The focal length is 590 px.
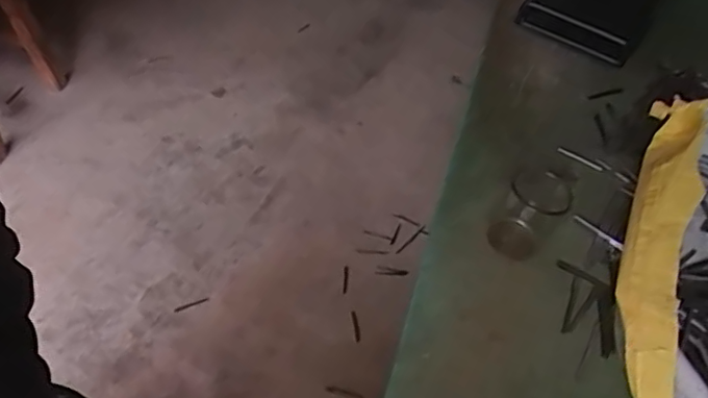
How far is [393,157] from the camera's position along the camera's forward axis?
4.728 feet

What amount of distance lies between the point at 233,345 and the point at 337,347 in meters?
0.194

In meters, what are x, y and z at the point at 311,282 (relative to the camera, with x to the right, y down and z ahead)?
(-0.088, 0.175, 1.233)

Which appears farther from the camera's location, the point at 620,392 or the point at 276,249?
the point at 276,249

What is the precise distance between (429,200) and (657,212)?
0.849 m

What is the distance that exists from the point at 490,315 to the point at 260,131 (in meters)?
1.106

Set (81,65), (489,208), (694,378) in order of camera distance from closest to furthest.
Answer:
1. (694,378)
2. (489,208)
3. (81,65)

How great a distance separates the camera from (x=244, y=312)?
46.19 inches

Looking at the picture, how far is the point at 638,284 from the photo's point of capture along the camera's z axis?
1.626ft

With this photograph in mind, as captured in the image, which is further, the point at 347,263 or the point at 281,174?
the point at 281,174

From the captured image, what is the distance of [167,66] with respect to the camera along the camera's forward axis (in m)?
1.629

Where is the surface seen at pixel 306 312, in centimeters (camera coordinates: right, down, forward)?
(-9.5, 22.6, 118.5)

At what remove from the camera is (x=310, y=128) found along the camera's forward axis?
4.983 feet

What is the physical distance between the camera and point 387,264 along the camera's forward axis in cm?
125.4

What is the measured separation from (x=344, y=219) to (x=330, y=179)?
0.406 ft

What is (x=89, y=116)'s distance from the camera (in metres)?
1.483

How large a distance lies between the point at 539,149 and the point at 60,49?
148.7 cm

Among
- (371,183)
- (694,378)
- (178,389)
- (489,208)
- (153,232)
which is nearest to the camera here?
(694,378)

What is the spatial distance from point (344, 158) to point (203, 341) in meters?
0.575

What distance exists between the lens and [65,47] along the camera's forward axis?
5.476 ft

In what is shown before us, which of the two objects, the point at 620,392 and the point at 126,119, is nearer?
the point at 620,392

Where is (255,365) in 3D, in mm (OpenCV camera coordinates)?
(-179, 303, 1080)

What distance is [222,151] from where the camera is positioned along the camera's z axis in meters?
1.446
